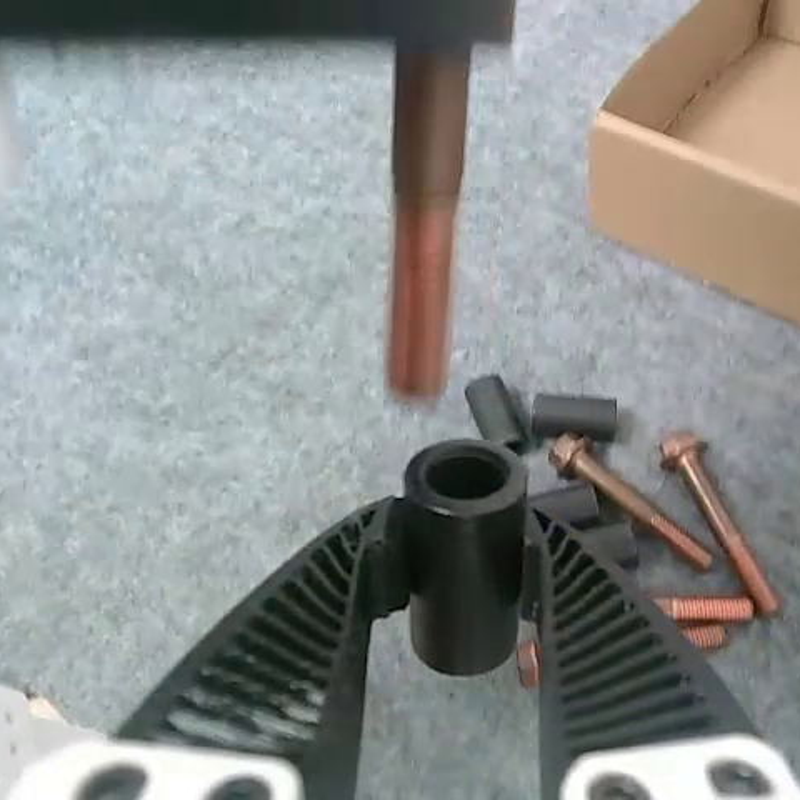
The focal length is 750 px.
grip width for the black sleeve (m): 0.019
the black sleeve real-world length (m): 0.043
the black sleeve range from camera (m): 0.119
